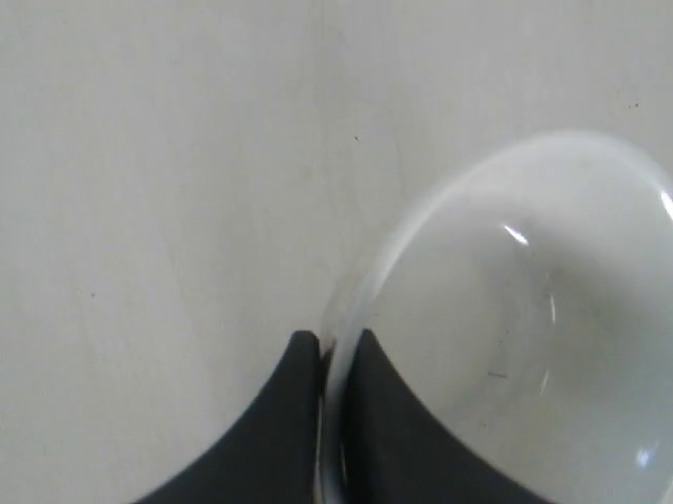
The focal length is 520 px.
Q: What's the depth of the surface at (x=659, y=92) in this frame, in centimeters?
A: 35.2 cm.
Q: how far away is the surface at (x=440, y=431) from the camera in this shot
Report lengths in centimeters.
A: 7.7 cm.
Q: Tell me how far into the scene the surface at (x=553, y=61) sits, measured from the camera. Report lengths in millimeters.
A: 320 mm.
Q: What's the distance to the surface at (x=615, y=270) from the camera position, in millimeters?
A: 165 mm.
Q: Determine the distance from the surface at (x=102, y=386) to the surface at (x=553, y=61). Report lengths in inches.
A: 12.1 in.
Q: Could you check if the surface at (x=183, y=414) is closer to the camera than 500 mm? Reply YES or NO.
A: YES.
